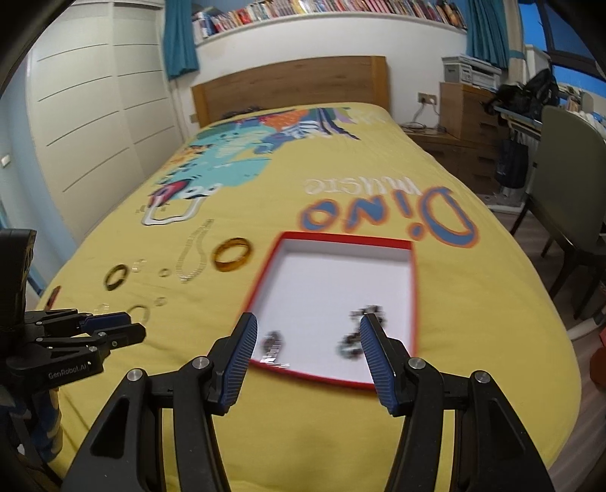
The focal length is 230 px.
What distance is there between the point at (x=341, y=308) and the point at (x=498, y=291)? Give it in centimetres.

24.9 cm

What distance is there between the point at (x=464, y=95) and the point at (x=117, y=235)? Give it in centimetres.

196.7 cm

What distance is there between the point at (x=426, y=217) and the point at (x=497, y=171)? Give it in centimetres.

138.0 cm

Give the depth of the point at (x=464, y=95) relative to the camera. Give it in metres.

That's 0.993 m.

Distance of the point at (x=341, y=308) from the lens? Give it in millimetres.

The point at (x=341, y=308) sits about 299 mm away.

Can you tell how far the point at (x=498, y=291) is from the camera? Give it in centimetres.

It's about 26.6 cm away.

